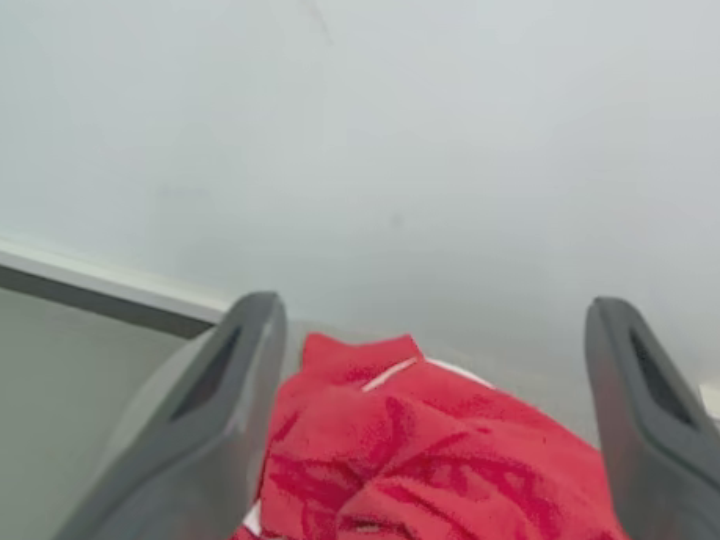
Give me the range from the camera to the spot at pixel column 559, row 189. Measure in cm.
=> roughly 57 cm
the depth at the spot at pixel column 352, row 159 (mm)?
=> roughly 585 mm
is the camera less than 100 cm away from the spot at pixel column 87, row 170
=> yes
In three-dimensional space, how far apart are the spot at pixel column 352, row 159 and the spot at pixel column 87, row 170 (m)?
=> roughly 0.21 m
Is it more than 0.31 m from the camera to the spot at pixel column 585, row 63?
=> yes
